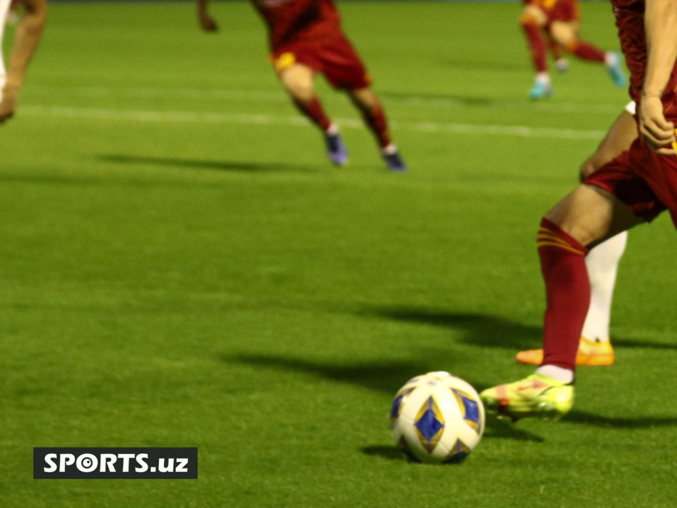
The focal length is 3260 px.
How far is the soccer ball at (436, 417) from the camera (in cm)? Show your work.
Endpoints: (390, 417), (484, 417)
Physical size ≈ 28.1 cm
Size in pixels = 484 − 390 = 94 px
Depth = focal length × physical size ÷ size in pixels = 3260 × 28.1 ÷ 94 = 974.5 cm
